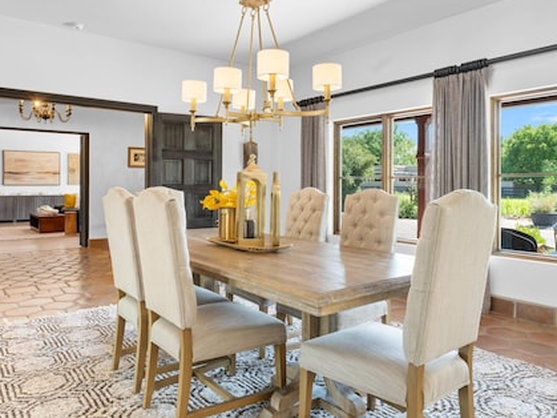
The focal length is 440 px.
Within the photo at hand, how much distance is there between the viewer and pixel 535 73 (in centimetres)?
362

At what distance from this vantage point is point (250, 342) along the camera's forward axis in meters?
2.09

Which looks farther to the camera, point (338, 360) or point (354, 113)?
point (354, 113)

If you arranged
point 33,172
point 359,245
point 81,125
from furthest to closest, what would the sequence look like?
1. point 33,172
2. point 81,125
3. point 359,245

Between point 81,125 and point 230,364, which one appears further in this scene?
point 81,125

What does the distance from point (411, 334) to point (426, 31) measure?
12.1 feet

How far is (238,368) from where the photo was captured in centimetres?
276

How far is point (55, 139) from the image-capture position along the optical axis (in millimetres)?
12064

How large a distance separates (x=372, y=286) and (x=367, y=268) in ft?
1.05

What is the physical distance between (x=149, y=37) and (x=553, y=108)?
407 centimetres

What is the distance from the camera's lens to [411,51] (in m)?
4.47

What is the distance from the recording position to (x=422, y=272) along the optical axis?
1526 millimetres

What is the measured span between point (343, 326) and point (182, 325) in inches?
35.2

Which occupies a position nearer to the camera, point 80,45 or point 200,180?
point 80,45

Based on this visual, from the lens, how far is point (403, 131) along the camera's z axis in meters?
4.85

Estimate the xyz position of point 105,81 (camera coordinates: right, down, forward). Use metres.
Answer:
(-1.93, -1.42, 4.82)

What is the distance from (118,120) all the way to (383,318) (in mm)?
7421

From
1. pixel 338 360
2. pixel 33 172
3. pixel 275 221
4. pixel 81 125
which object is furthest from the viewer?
pixel 33 172

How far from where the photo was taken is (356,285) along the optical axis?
5.91 ft

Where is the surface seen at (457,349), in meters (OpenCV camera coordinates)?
(0.70, 0.55, 1.78)

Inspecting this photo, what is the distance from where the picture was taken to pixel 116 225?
252 centimetres

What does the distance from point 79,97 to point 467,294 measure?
14.4ft

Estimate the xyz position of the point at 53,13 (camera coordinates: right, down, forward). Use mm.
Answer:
(-2145, -1860, 4069)
